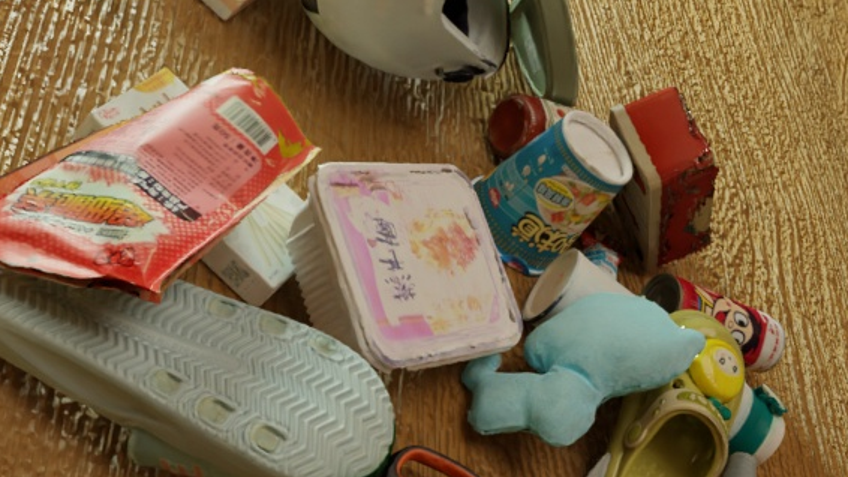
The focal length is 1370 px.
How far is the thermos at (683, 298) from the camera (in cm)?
105.9
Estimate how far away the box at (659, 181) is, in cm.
114.9
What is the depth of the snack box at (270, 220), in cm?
88.2
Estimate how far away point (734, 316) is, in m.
1.141
